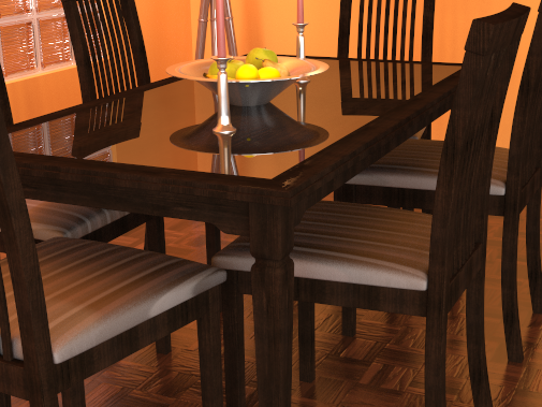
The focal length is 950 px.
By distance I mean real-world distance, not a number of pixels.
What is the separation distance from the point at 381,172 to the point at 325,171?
65cm

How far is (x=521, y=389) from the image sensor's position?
1968 millimetres

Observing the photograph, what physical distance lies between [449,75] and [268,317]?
1039mm

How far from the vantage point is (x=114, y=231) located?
193 centimetres

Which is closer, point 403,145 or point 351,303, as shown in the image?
point 351,303

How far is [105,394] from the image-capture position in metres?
1.99

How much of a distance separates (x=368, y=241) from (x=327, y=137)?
0.20 metres

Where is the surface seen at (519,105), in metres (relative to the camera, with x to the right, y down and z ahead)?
(0.51, -0.20, 1.95)

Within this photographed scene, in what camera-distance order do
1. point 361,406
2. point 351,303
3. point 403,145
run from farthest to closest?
1. point 403,145
2. point 361,406
3. point 351,303

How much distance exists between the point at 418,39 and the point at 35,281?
250 centimetres

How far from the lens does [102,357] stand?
4.50 feet

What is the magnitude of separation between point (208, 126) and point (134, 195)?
310 mm

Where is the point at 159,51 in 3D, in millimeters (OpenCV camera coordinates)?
(-429, -586, 3679)

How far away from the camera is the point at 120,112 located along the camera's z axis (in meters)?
1.92

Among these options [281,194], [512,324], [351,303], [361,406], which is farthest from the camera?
[512,324]

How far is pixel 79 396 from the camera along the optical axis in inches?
71.1

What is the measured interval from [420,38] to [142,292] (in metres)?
2.30

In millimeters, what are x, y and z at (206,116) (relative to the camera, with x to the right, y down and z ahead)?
(-126, -169, 1862)

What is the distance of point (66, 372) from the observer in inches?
51.7

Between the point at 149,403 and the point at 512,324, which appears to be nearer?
the point at 149,403

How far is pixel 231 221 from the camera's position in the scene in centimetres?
145

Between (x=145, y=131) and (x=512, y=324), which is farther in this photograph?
(x=512, y=324)

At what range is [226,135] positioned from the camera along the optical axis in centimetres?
169
